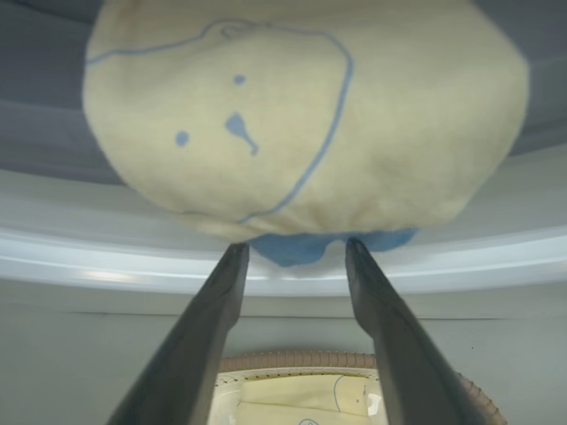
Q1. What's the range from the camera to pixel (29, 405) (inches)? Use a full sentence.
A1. The depth of pixel (29, 405) is 13 in.

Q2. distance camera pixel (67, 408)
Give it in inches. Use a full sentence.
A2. The distance between the lens and pixel (67, 408) is 12 in.

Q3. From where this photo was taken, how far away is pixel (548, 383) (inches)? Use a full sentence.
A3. Pixel (548, 383) lies at roughly 12 in from the camera.

